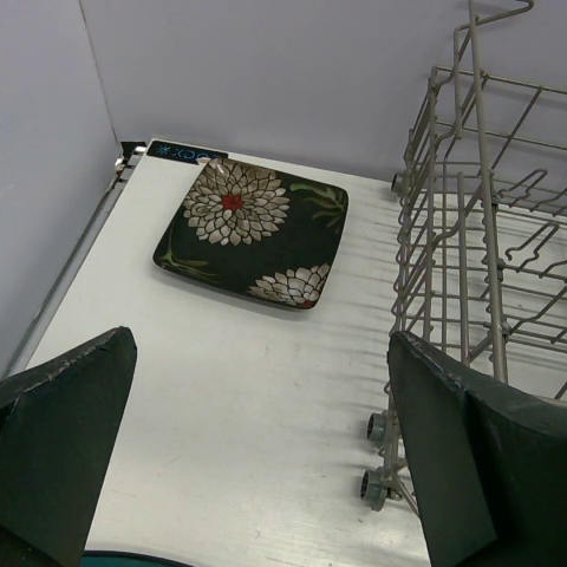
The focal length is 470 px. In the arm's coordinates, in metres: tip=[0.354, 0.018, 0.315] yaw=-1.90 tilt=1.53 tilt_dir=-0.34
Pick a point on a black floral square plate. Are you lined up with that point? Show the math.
Black floral square plate: pixel (254, 230)
Where the gripper would land if it went straight down: (236, 520)
Offset right in the image ≈ 0.005 m
Offset up in the image ≈ 0.314 m
Image right, in the arm's axes = (cos(yaw), sin(yaw)) = (cos(-1.90), sin(-1.90)) = (-0.323, -0.946)
Image up, in the arm's axes = (-sin(yaw), cos(yaw)) = (0.946, -0.323)
Move = offset right × image right + offset up × image up = 0.005 × (-0.323, -0.946) + 0.314 × (0.946, -0.323) = (0.295, -0.106) m
Goal = tip + move = (0.354, 0.018) + (0.295, -0.106) = (0.649, -0.088) m
Distance to move = √(0.295² + (-0.106)²) = 0.313 m
Lined up (within 0.02 m)? 0.313 ≥ 0.02, so no
